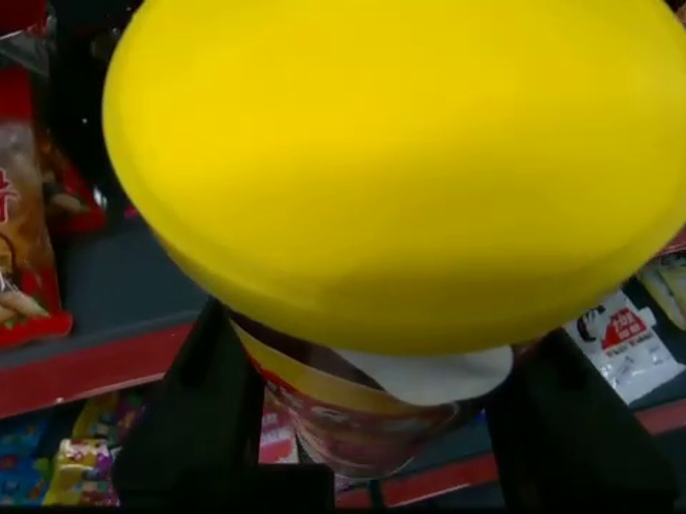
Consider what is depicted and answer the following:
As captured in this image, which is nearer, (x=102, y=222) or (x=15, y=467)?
(x=102, y=222)

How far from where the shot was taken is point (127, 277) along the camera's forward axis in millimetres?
401

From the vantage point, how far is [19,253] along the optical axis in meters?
0.37

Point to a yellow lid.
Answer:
[410, 157]

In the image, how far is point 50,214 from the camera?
1.521 feet

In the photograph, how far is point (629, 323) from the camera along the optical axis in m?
0.72

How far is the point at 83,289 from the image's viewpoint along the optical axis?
0.40 m

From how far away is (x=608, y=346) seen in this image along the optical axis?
70.0 centimetres

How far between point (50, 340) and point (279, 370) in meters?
0.36

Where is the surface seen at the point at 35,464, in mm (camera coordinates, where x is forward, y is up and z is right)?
(710, -328, -486)

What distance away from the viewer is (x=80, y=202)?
1.556 ft

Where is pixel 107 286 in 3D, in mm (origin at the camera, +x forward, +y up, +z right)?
(396, -25, -204)

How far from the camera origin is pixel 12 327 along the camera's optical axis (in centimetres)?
35.4

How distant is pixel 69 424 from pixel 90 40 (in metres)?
0.62

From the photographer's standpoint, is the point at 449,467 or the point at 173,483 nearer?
the point at 173,483

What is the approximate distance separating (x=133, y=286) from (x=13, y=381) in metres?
0.11

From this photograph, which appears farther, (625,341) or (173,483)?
(625,341)

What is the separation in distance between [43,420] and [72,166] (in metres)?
0.52
